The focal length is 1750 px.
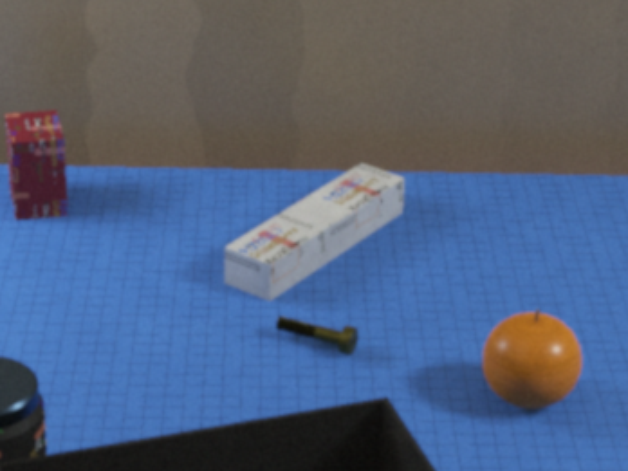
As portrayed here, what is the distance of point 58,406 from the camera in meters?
1.309

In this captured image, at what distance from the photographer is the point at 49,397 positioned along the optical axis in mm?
1320

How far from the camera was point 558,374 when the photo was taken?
50.81 inches

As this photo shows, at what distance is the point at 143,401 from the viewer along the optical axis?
1.319 metres

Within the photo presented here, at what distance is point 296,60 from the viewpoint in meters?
1.668

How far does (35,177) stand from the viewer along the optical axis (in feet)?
5.070
